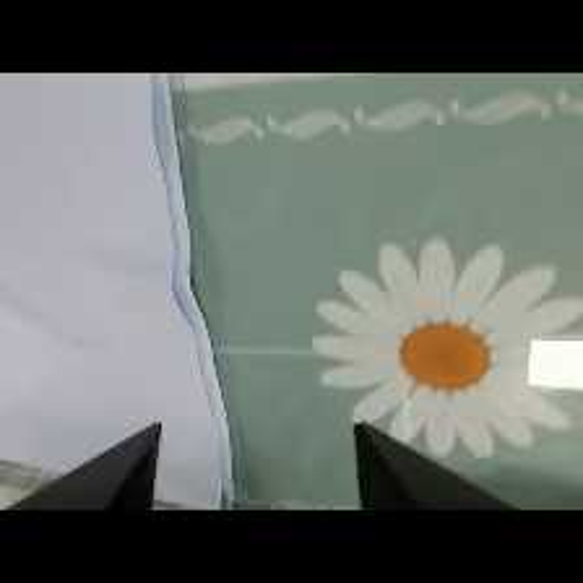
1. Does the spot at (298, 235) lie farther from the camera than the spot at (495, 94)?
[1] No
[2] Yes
[2]
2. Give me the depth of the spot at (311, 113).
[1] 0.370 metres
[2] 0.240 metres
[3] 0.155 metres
[2]
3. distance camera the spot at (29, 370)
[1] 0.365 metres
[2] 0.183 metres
[1]
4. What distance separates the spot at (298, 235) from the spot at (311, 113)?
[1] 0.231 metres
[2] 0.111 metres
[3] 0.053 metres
[3]
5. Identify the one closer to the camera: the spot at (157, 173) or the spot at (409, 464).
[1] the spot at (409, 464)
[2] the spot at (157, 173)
[1]
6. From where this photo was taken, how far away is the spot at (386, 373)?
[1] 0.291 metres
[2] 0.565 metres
[1]
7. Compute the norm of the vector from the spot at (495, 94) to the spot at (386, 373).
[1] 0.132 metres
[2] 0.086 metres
[1]
